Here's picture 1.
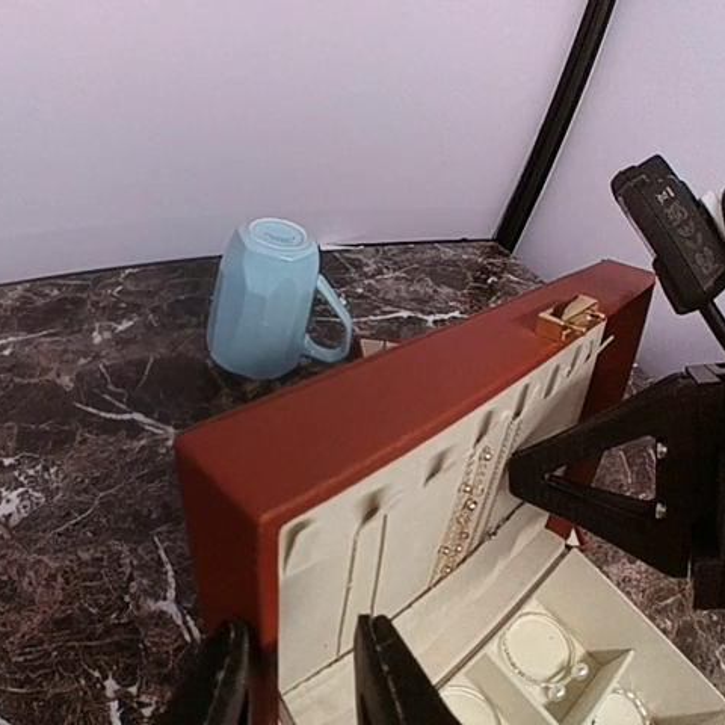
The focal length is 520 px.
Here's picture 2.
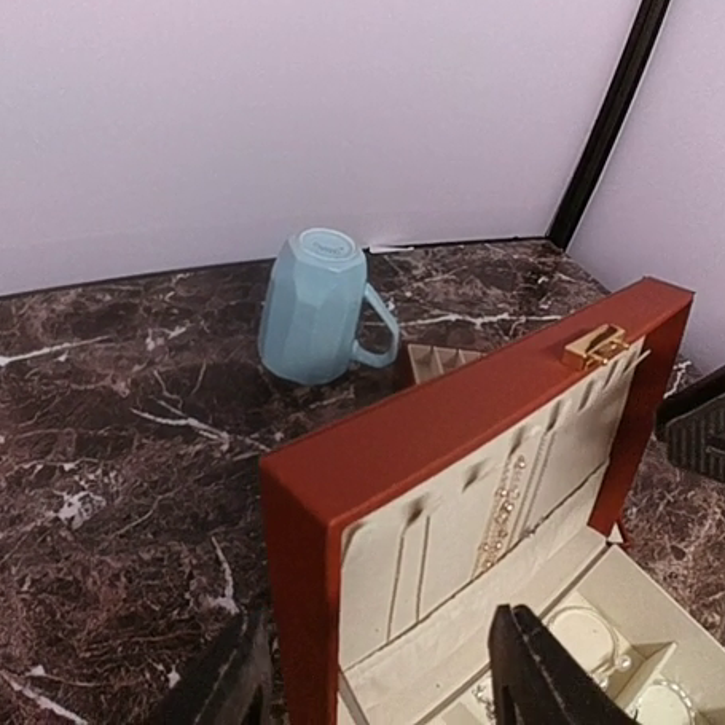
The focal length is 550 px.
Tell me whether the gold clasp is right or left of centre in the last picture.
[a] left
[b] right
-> b
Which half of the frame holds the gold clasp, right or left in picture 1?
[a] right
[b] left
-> a
